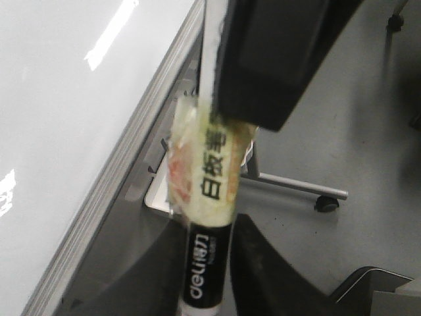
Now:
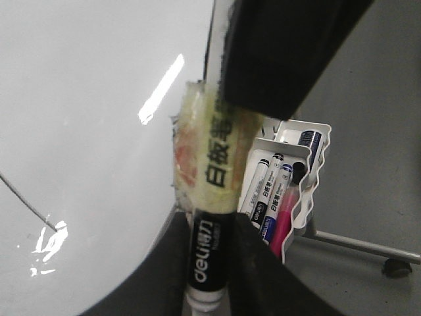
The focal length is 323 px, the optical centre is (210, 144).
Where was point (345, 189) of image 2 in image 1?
[287, 135]
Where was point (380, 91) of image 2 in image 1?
hidden
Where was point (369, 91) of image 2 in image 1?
hidden
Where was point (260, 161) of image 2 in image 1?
hidden
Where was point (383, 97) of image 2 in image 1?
hidden
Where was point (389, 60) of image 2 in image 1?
hidden
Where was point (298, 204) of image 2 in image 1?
hidden
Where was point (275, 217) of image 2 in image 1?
hidden
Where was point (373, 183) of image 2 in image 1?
[312, 129]
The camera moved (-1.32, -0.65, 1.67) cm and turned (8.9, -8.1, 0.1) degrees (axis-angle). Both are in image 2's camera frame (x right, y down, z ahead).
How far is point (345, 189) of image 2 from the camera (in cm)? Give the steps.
Match in image 1: (287, 135)
Lens distortion: small
Without the rotation = (287, 135) rotated by (-8.9, 8.1, -0.1) degrees = (338, 186)
Parallax in x = 338 - 345 = -7 px, too small to triangulate
Depth: about 119.5 cm
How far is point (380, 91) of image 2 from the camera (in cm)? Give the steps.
Match in image 1: hidden, so can't triangulate
Depth: about 145.1 cm
